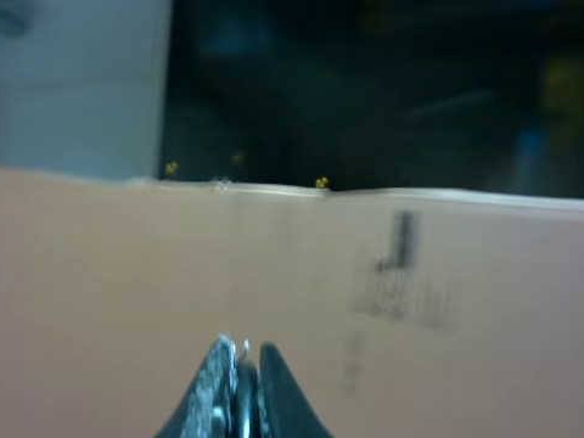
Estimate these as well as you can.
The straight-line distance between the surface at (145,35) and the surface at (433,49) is 1.69 m.
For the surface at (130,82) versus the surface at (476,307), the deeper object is the surface at (130,82).
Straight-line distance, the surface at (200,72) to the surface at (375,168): 1.20 m.
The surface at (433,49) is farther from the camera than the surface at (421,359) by 1.55 m.
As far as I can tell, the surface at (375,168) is 2.07 m from the camera.
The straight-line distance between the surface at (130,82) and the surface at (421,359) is 2.49 m.
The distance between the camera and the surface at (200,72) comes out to 2.35 m.
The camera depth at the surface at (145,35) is 2.39 m.
